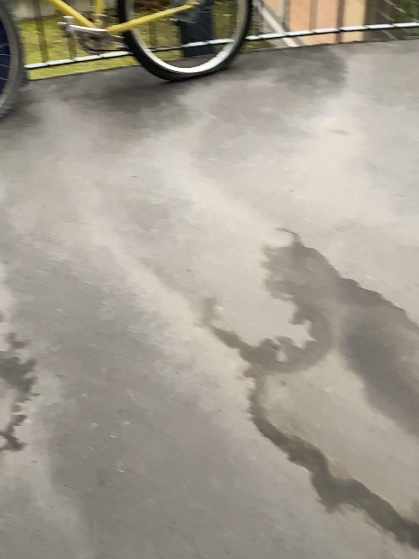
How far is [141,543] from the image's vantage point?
147cm

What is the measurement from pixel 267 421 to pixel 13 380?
0.64 m

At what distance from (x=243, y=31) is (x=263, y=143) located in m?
0.81

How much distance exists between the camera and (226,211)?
236 centimetres

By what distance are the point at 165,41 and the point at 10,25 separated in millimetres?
670

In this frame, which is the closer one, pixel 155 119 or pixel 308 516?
pixel 308 516

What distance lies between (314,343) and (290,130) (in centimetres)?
116

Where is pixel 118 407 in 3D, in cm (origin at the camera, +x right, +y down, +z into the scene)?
(-22, 31, 173)

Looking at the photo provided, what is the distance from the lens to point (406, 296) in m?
2.02

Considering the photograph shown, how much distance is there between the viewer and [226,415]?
5.63 feet

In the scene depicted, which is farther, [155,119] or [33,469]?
[155,119]

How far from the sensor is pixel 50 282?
210 cm

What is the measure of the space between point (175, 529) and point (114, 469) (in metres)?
0.20

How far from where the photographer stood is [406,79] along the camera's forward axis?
3091 mm

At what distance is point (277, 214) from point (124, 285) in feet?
1.91

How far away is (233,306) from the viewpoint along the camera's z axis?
2.00 metres

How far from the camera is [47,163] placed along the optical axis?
2.63 meters

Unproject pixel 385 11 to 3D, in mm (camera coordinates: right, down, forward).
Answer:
(824, -1249, 3324)

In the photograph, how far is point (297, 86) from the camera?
307 centimetres

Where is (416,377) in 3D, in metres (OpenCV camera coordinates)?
(0.50, 0.24, 1.80)
